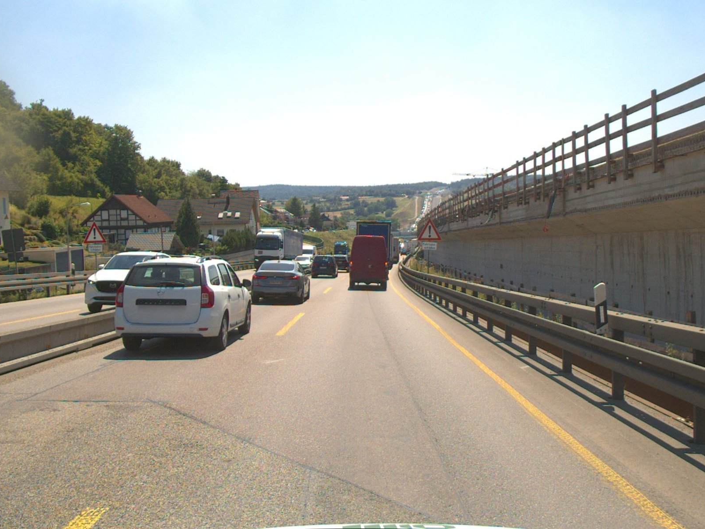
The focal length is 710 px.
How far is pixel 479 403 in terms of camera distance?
769 centimetres

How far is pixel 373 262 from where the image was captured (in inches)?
1406

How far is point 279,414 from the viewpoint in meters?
7.03

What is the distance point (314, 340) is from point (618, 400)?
676 cm

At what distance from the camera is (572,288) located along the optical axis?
25.1 meters

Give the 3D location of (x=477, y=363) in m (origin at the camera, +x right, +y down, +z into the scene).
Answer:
(1.90, 1.42, 10.74)

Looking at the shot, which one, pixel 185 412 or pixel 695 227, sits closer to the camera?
pixel 185 412

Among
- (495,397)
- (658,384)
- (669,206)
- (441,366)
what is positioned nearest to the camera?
(658,384)

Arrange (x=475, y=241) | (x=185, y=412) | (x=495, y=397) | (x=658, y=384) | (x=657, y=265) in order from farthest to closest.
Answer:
(x=475, y=241) > (x=657, y=265) > (x=495, y=397) > (x=185, y=412) > (x=658, y=384)

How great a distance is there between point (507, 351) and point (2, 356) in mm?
7808

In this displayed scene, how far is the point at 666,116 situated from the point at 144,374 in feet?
38.5

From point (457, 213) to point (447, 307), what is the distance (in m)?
24.4

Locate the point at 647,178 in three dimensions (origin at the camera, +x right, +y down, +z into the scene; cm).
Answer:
(676, -188, 1625)

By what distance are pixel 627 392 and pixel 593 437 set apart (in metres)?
2.26

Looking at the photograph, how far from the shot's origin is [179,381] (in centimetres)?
886

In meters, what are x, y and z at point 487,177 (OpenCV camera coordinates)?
(6.45, -3.98, 34.04)

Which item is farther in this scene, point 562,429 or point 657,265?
point 657,265

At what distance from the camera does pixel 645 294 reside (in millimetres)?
18982

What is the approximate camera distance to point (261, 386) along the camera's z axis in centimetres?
855

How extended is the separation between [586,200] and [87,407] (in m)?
16.4

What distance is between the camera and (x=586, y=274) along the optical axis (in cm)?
2358

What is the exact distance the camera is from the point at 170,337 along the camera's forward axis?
35.2 feet

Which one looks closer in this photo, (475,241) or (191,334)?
(191,334)
